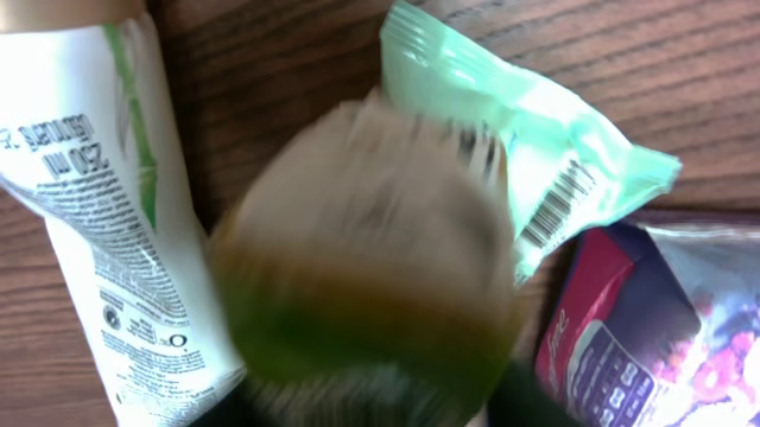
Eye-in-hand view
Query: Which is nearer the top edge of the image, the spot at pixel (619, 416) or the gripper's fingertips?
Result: the gripper's fingertips
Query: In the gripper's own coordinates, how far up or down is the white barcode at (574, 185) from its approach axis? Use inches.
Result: 1.4 inches up
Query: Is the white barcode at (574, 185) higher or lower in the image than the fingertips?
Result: higher
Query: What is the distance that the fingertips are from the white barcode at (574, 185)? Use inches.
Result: 2.6 inches
